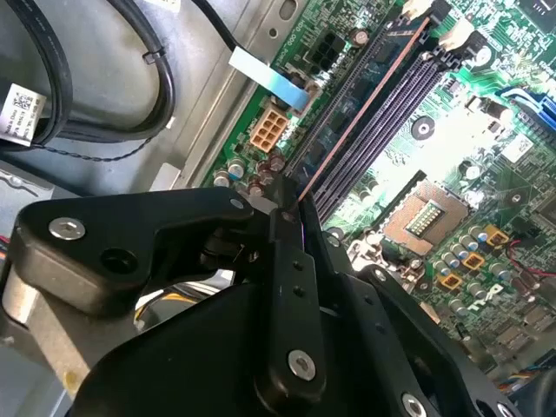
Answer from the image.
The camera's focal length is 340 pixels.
Tell me which of the ram near column 360, row 114 and the spot at pixel column 274, row 354 sits nearer to the lens. Reply in plain English.
=> Between the ram near column 360, row 114 and the spot at pixel column 274, row 354, the one closer to the camera is the spot at pixel column 274, row 354.
Camera distance of the spot at pixel column 327, row 312? Roughly is fine. Reply in plain English.
=> The spot at pixel column 327, row 312 is at a depth of 91 mm.
Report the depth value at the spot at pixel column 213, row 108. Roughly is fine. Reply in plain English.
=> Seen from the camera, the spot at pixel column 213, row 108 lies at a depth of 172 mm.
If you measured straight from the spot at pixel column 159, row 210 to the ram near column 360, row 114 with a ruler, what would you get? Roughly is fine. Reply in plain English.
=> Measured in 3D, the distance from the spot at pixel column 159, row 210 to the ram near column 360, row 114 is 106 mm.
Depth-wise, which is further back, the spot at pixel column 409, row 28 or the spot at pixel column 249, row 366? Reply in plain English.
=> Of the spot at pixel column 409, row 28 and the spot at pixel column 249, row 366, the more distant from the viewpoint is the spot at pixel column 409, row 28.
How far is the spot at pixel column 411, row 16 away from the spot at pixel column 213, row 108? Roughly is fine. Reply in plain English.
=> The spot at pixel column 411, row 16 and the spot at pixel column 213, row 108 are 97 mm apart.
